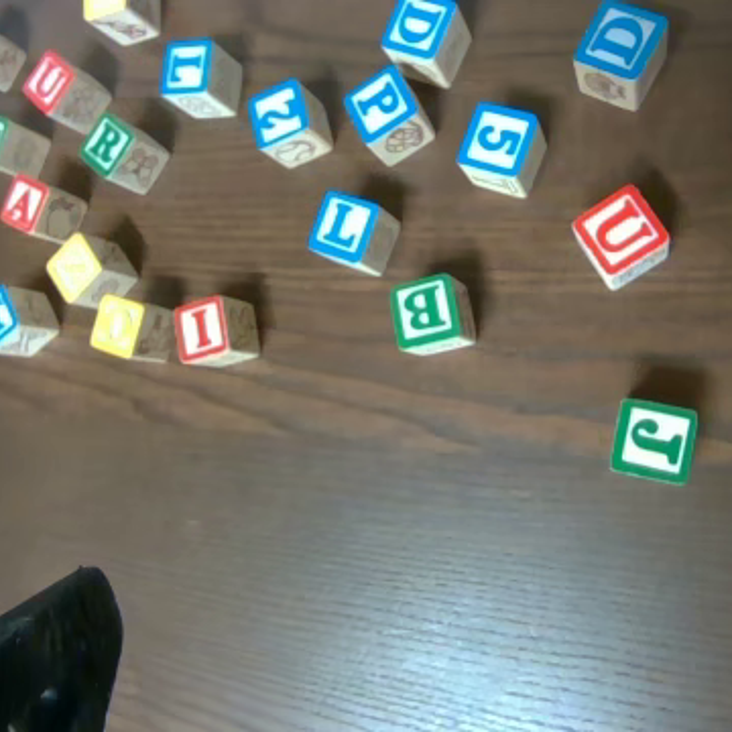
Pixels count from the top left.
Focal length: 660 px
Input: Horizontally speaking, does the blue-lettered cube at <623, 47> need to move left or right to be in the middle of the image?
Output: left
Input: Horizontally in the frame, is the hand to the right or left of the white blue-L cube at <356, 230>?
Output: right
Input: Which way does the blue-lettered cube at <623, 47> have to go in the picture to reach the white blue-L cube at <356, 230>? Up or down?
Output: down
